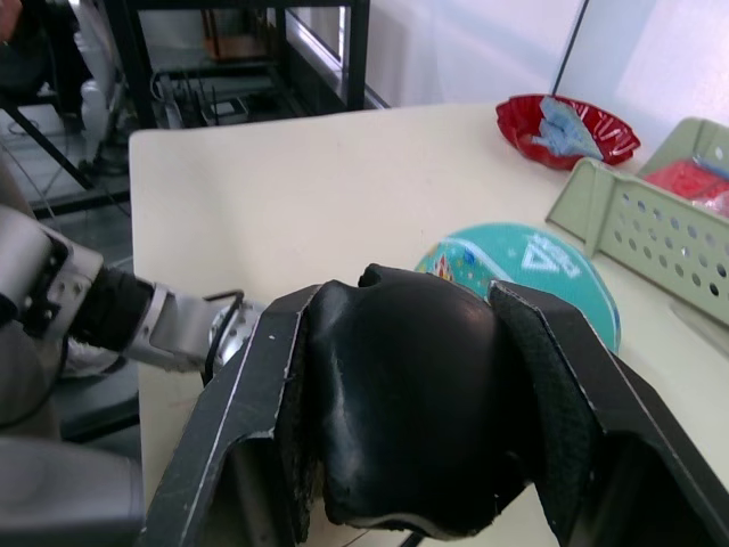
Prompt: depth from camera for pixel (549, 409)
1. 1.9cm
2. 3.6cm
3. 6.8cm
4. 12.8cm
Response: 3.

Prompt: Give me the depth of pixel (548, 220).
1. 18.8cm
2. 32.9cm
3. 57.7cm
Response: 3.

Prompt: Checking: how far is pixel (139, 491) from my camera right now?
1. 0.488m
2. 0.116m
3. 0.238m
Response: 1.

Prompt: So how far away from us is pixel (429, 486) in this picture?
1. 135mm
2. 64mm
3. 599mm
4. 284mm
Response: 2.

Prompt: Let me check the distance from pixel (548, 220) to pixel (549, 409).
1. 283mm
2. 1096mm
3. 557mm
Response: 3.

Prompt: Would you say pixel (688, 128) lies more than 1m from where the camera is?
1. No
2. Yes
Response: 1.

